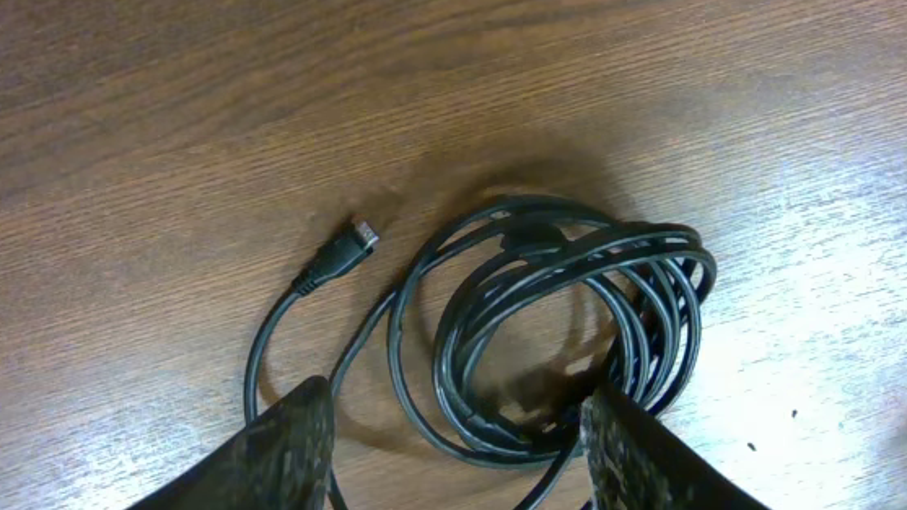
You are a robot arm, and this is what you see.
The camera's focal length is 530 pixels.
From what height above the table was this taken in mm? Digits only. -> 242
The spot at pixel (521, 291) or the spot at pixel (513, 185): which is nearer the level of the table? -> spot at pixel (513, 185)
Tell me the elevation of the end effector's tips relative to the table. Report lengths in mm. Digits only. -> 156
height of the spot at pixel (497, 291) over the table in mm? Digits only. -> 34
